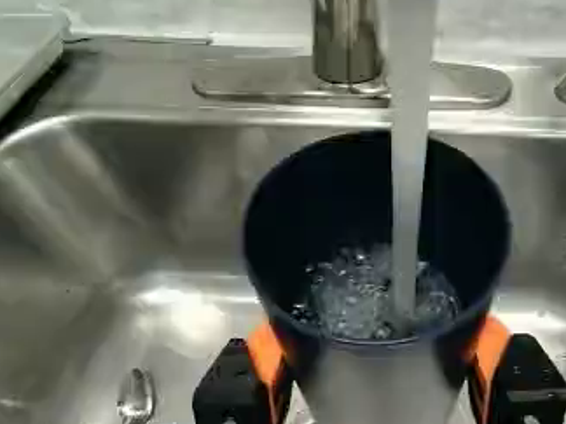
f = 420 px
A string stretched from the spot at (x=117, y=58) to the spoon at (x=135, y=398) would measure 31.7 centimetres.
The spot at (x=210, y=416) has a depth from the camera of 12.3 centimetres.
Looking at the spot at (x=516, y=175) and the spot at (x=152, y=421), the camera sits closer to the spot at (x=516, y=175).
